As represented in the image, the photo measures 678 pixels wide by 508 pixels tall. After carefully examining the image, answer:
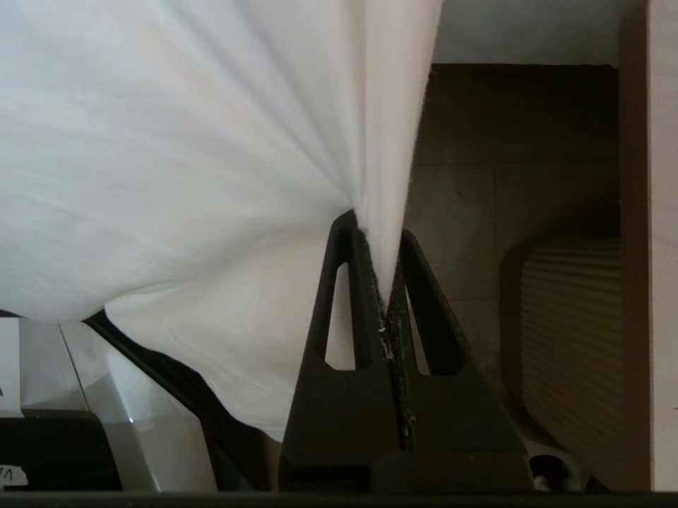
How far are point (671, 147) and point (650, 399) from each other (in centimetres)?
9.9

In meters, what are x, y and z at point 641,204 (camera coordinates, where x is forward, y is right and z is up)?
(0.183, 0.122, 0.020)

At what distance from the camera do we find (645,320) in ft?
0.60

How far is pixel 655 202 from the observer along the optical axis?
176mm

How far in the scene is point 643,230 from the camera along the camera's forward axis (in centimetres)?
18.2

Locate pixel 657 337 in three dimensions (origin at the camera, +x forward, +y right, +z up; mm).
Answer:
(178, 125, -33)

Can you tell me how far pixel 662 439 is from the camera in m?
0.18

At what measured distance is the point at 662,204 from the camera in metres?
0.18

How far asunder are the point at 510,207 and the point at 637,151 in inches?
27.71

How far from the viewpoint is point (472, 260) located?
2.775 ft

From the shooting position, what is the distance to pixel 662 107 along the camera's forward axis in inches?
6.88

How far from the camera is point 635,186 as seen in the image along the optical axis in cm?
18.8

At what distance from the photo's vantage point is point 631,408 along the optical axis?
0.633ft

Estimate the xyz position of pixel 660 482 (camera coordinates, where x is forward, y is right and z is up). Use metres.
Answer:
(0.180, 0.128, -0.091)
